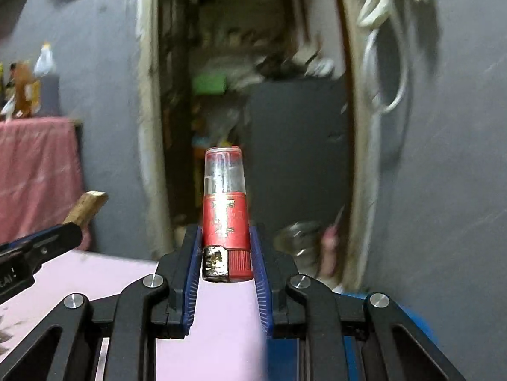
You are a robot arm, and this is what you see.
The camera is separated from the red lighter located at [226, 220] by 0.13 m.
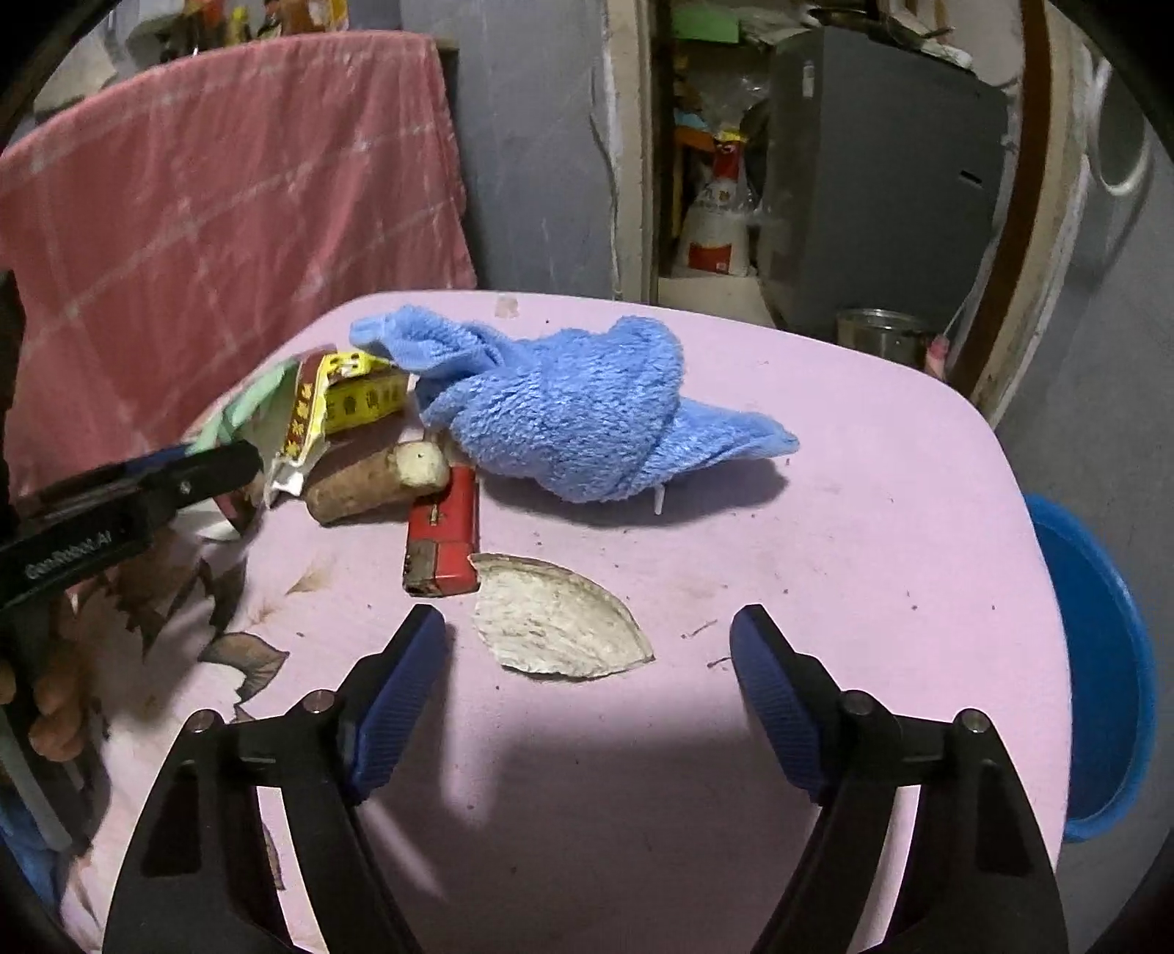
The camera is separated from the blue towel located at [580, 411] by 0.12 m.
